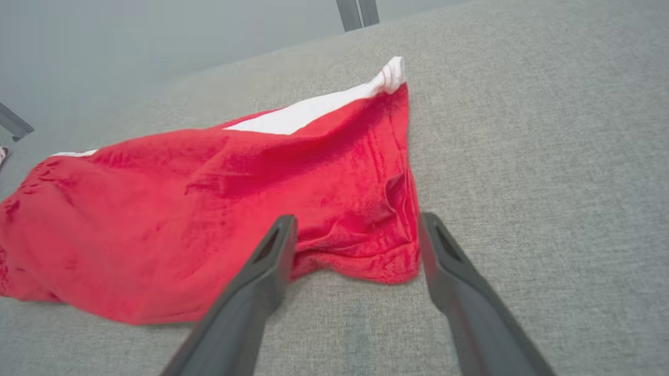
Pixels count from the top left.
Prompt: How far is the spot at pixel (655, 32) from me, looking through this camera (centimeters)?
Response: About 21.1 cm.

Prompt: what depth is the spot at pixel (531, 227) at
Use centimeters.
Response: I'd estimate 15.1 cm.

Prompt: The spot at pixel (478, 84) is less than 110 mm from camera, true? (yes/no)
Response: no

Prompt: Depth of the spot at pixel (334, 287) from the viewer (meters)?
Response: Approximately 0.162 m.

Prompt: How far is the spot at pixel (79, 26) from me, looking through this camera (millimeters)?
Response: The camera is 666 mm from the spot at pixel (79, 26).

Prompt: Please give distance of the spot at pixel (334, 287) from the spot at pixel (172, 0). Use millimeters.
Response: Somewhere around 709 mm.

